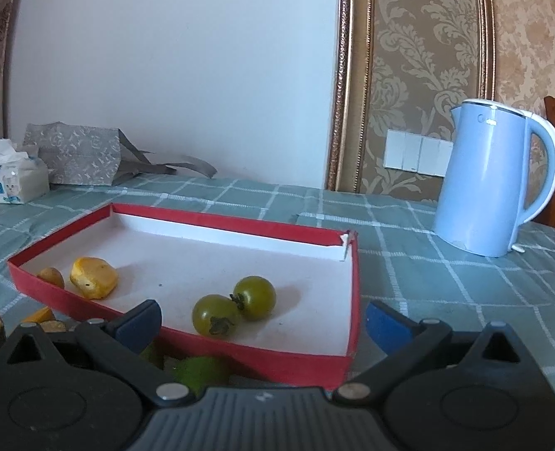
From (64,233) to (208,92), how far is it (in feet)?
1.951

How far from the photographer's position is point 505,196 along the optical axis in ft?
1.219

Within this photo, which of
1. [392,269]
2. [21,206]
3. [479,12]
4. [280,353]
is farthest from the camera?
[479,12]

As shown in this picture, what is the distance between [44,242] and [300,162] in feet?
2.113

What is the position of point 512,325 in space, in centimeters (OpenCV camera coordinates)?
(24.4, 10.2, 23.8)

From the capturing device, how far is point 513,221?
1.243 feet

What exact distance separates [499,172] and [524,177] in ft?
0.161

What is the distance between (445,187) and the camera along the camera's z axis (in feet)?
1.492

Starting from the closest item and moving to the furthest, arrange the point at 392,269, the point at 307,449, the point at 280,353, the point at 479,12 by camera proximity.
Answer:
the point at 307,449
the point at 280,353
the point at 392,269
the point at 479,12

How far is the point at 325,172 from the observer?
0.703m

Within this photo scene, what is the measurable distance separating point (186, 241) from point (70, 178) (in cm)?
37.8

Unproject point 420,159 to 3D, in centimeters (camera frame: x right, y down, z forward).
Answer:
(33.9, -15.5, 66.7)

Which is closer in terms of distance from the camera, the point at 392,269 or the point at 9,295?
the point at 9,295

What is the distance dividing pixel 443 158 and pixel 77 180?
2.692ft

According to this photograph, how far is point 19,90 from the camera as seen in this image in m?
0.798

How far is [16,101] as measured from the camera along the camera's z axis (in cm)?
81.5

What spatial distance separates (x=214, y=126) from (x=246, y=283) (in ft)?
2.127

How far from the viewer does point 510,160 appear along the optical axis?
357 mm

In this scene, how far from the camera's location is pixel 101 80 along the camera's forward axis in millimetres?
770

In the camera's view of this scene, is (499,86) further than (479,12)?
Yes

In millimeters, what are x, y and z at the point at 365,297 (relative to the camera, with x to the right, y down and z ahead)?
(86, 69, 288)

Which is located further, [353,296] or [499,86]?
[499,86]

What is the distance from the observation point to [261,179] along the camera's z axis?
0.823m
